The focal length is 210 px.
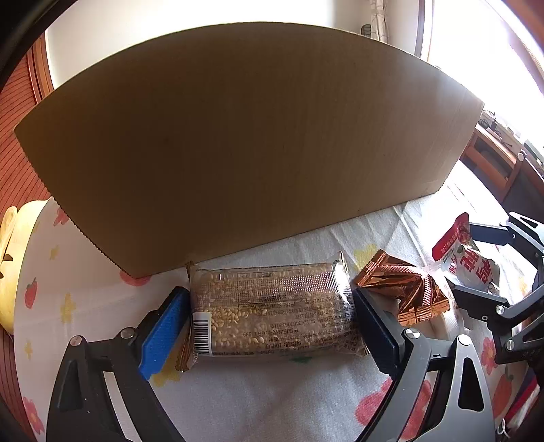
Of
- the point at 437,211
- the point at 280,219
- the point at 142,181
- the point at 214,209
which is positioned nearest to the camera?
the point at 142,181

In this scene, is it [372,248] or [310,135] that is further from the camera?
[372,248]

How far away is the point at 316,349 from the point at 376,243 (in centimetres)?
8.0

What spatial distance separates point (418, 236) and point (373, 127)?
9.8 cm

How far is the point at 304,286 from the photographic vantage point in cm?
9.4

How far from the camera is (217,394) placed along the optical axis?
0.073m

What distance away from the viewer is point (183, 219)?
8.2 centimetres

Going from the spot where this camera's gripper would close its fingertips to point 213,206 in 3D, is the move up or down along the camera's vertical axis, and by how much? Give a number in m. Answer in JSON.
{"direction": "up", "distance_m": 0.045}

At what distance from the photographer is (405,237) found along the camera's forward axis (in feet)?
0.417

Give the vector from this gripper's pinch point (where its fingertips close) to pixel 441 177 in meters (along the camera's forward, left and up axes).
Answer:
(0.007, -0.155, 0.083)

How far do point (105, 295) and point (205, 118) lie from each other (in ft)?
0.405

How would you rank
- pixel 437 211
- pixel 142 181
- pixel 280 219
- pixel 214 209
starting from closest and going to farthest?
1. pixel 142 181
2. pixel 214 209
3. pixel 280 219
4. pixel 437 211

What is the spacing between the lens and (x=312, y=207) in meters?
0.107

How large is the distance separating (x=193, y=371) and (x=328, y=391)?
6.5 centimetres

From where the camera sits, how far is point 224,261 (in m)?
0.116

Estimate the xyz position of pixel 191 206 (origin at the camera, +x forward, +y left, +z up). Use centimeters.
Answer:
(7.9, 3.1, 1.0)

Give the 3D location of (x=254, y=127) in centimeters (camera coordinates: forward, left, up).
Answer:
(6.0, 0.5, 3.3)

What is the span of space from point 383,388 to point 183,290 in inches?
4.50

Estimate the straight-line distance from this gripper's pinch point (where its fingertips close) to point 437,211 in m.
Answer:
0.162

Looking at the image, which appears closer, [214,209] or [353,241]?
[214,209]

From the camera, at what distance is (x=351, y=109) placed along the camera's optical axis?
0.209ft

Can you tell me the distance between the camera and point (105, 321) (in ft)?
0.290

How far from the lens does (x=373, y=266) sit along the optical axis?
0.113 metres

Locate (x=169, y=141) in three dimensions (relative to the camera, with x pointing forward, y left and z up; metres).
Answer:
(0.054, 0.030, 0.027)

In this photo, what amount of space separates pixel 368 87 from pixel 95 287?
0.604ft

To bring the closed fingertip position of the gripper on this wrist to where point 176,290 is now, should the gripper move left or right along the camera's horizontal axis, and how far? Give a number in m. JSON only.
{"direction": "left", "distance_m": 0.046}
